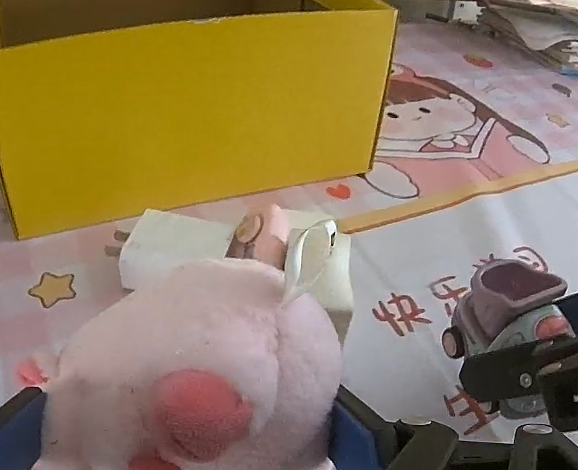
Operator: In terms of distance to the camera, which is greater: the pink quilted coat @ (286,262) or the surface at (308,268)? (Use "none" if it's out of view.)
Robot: none
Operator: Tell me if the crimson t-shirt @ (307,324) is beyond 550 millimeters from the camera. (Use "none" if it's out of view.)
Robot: none
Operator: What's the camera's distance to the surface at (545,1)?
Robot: 543 millimeters
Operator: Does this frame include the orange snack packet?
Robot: no
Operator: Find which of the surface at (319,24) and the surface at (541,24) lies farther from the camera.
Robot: the surface at (541,24)
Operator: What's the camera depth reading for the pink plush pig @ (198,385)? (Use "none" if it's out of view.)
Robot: 110 millimeters
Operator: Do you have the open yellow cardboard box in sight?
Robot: yes
